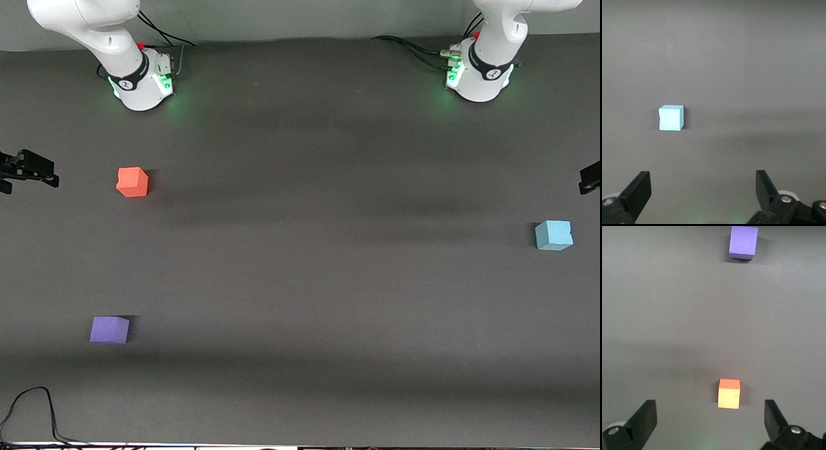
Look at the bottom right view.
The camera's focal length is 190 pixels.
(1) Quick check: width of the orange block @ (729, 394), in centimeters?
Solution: 6.2
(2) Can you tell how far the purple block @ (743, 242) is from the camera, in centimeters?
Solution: 43.4
